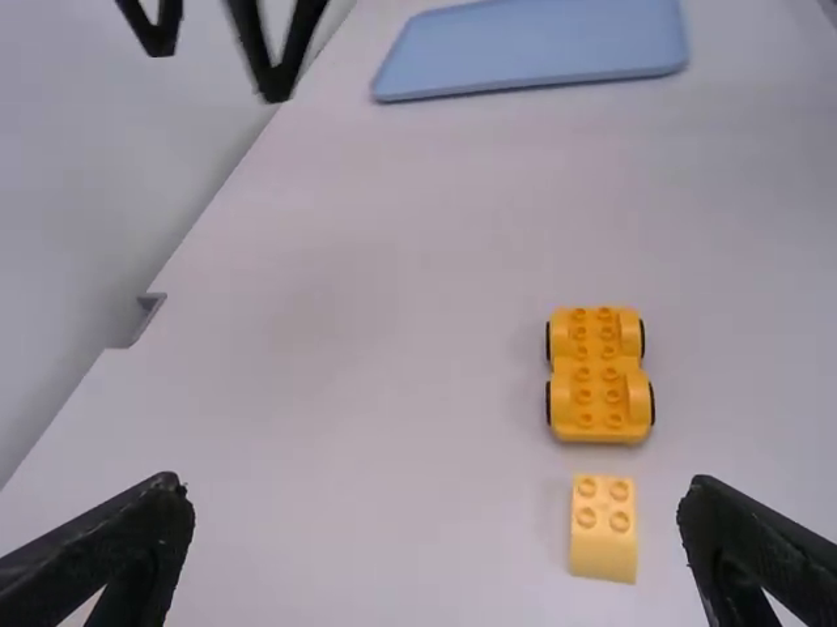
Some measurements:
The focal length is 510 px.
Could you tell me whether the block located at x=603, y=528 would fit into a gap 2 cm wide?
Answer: Nope.
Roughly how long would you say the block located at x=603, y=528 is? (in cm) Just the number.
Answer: 5.1
